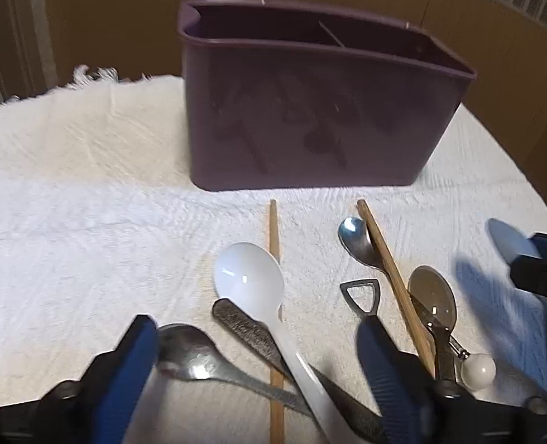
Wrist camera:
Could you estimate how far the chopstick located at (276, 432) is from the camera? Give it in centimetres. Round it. 14 centimetres
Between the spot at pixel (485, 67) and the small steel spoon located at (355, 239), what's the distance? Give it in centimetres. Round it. 68 centimetres
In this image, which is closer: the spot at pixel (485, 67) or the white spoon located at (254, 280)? the white spoon located at (254, 280)
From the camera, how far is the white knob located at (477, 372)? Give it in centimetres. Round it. 15 centimetres
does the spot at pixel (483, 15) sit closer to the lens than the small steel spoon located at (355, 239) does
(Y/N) N
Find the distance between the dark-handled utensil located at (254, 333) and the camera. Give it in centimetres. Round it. 16 centimetres
